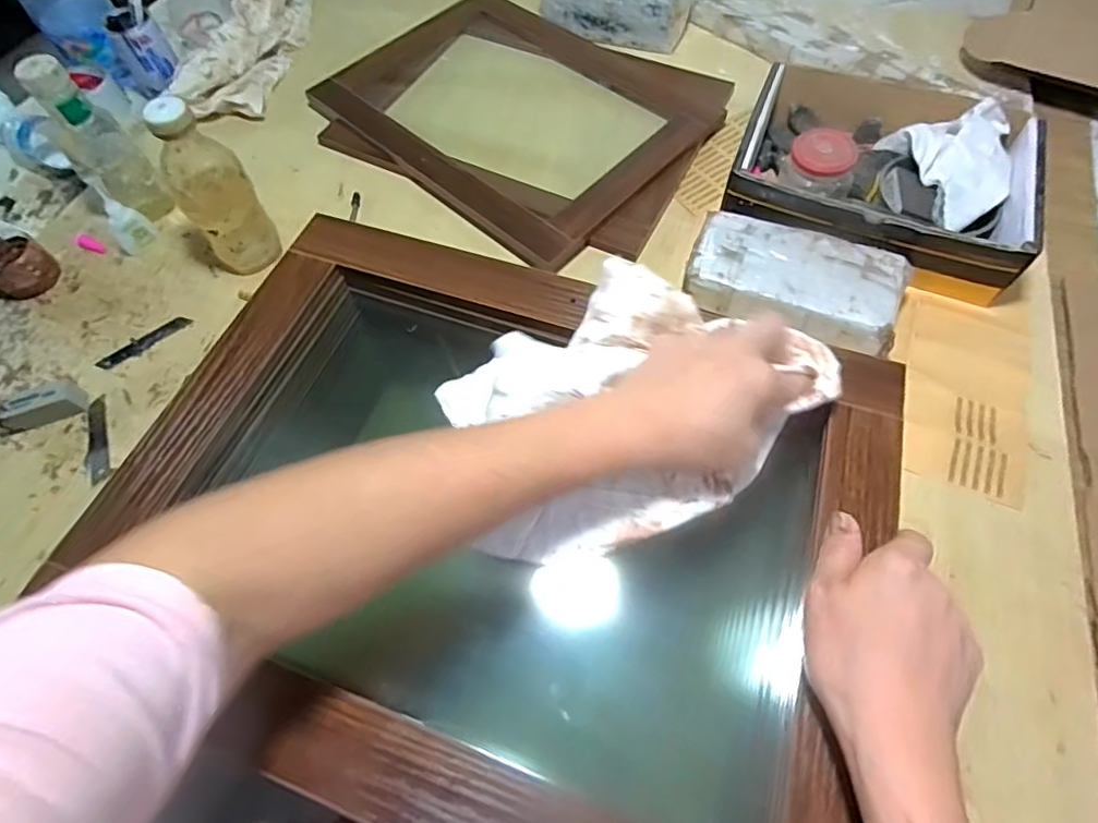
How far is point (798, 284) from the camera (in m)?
0.62
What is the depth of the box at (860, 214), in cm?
69.4
